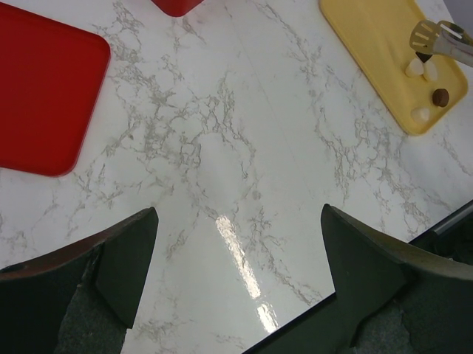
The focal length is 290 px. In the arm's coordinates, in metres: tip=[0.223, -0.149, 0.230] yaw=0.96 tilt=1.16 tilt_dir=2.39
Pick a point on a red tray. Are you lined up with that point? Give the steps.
Red tray: at (53, 62)
Going straight down, the gripper lands at: (184, 237)
Gap right in the picture ≈ -0.166 m
Gap up in the picture ≈ 0.201 m
Picture right, in the arm's axes = (cos(yaw), sin(yaw)) = (cos(0.96), sin(0.96)) = (0.574, 0.819)
Picture up, in the arm's axes = (-sin(yaw), cos(yaw)) = (-0.819, 0.574)
Move = gap right * picture right + gap up * picture up = -0.166 * (0.574, 0.819) + 0.201 * (-0.819, 0.574) = (-0.260, -0.021) m
Target = tip + move = (0.223, -0.149) + (-0.260, -0.021) = (-0.037, -0.170) m
Distance to move = sqrt((-0.260)^2 + (-0.021)^2) = 0.261 m
Lined up (within 0.02 m)? 0.261 >= 0.02, so no
